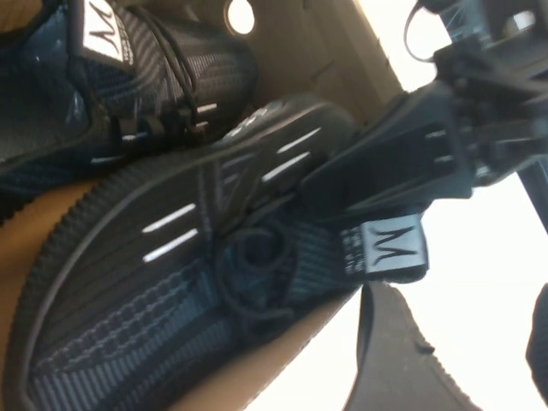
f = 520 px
If you measured straight from point (437,238) to point (507,242) with a ruler, what would you get?
16.1 cm.
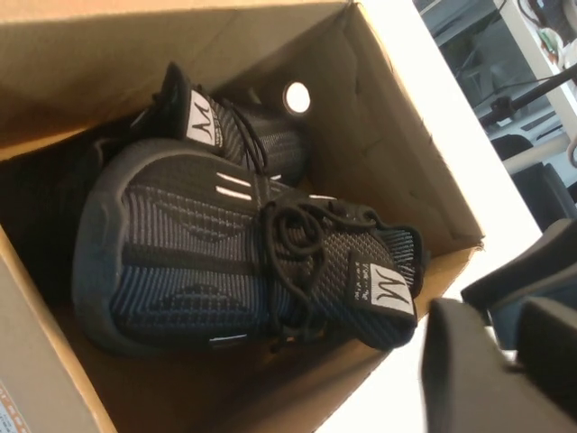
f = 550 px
If you measured straight from point (488,267) to point (446,323) with a ruler, what would you get?
59.4 cm.
